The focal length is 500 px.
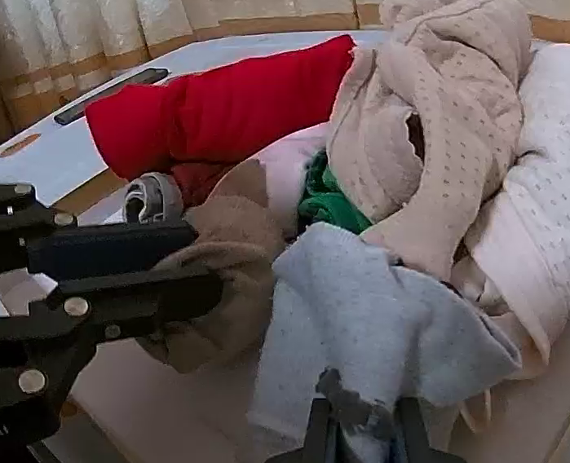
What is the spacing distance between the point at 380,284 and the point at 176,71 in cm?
61.8

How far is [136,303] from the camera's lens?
14.3cm

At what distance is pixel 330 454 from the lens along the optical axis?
0.093 m

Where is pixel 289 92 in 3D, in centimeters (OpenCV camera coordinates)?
(0.1, -7.0, 24.7)

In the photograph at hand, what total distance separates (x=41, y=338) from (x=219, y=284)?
0.061 m

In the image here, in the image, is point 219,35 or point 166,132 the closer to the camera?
point 166,132

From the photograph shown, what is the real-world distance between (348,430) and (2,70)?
156.5cm

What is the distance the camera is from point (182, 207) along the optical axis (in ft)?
0.810

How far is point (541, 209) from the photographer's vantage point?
6.10 inches

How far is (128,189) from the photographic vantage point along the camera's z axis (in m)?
0.258

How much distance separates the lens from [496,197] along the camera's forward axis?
0.168 m

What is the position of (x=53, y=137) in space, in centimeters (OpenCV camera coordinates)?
(-28.2, -11.8, 55.7)

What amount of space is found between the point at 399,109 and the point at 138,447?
15.1 centimetres

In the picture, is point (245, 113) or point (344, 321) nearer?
point (344, 321)

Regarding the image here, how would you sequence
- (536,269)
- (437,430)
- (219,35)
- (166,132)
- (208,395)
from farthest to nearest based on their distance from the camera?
(219,35) > (166,132) > (208,395) > (536,269) > (437,430)

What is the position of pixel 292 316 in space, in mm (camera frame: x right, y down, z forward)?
(2, 24, 140)

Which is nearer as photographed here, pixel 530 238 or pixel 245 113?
pixel 530 238

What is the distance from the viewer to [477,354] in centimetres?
11.0

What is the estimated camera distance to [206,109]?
244 millimetres

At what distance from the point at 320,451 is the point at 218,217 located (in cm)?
11.3

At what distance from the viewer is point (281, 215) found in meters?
0.217

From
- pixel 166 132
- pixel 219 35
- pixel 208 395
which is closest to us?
pixel 208 395
